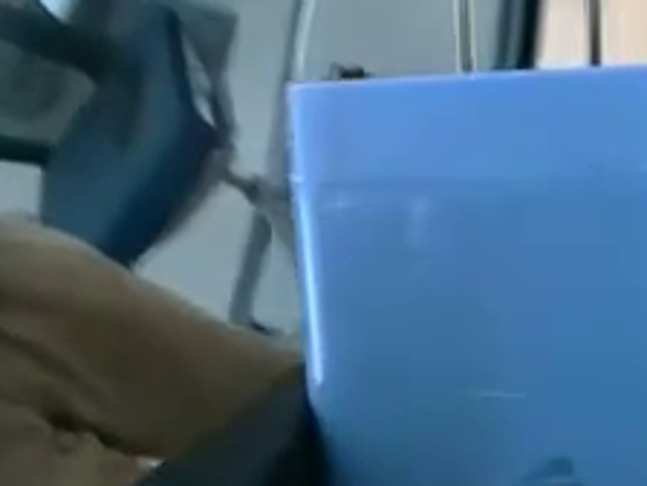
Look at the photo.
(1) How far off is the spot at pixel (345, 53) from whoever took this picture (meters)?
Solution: It's about 2.162 m away.
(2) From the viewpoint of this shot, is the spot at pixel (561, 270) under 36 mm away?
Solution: No
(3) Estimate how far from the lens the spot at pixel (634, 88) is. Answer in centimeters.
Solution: It's roughly 7.3 cm from the lens.
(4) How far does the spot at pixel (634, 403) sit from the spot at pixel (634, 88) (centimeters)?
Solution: Best guess: 2.7 cm.
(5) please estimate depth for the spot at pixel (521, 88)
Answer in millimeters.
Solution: Close to 75 mm.
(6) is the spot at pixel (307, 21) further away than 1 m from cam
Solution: Yes
